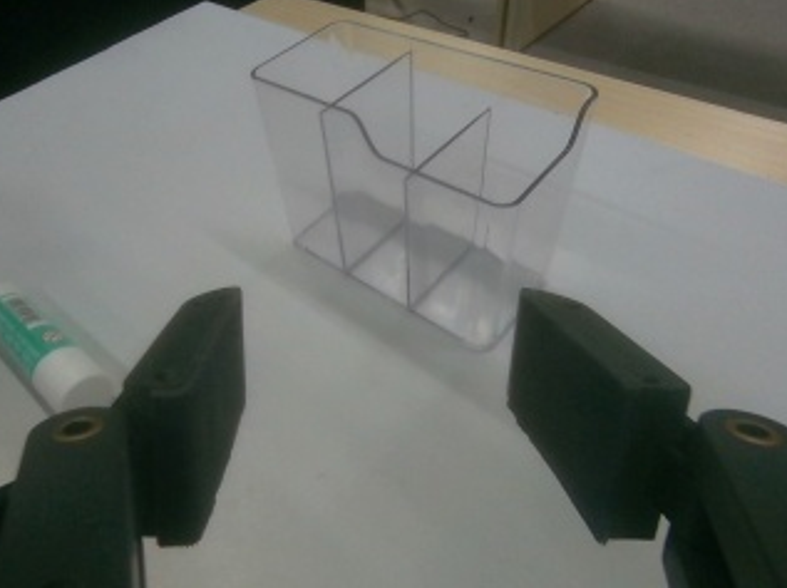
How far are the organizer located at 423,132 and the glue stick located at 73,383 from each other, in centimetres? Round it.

20

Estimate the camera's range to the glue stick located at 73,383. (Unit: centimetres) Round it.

23

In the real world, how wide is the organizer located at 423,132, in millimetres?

132

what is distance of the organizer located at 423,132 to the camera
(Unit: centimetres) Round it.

26

